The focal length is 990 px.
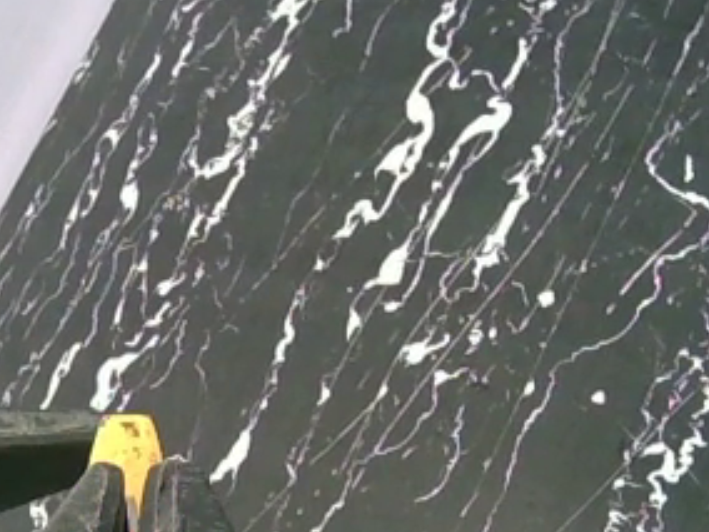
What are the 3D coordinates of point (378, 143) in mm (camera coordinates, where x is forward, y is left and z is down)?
(487, -10, -58)

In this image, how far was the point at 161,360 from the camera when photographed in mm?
509

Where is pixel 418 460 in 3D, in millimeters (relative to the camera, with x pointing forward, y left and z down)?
(374, -23, 74)

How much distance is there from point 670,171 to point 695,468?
11.4 centimetres

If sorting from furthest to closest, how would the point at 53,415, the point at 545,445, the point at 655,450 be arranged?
the point at 545,445, the point at 655,450, the point at 53,415

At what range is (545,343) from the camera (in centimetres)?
36.8

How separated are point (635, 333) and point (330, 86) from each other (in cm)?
24.6

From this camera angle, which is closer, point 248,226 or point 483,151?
point 483,151

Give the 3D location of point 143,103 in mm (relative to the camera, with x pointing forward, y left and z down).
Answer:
(669, 144, -110)

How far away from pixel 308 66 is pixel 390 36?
0.057m

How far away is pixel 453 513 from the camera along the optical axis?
0.353 m

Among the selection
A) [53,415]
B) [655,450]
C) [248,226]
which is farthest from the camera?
[248,226]

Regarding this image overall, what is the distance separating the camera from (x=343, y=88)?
1.737ft

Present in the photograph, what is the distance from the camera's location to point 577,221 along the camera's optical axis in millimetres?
388

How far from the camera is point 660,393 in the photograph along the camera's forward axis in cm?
33.0

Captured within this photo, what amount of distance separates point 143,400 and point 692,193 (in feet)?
0.916

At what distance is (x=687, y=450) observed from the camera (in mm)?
315

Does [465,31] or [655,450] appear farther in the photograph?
[465,31]

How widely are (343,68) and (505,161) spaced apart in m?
0.142

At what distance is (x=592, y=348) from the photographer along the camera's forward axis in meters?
0.355

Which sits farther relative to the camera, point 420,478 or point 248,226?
point 248,226

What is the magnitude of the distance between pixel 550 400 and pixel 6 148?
552 mm

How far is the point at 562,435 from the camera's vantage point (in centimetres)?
34.4
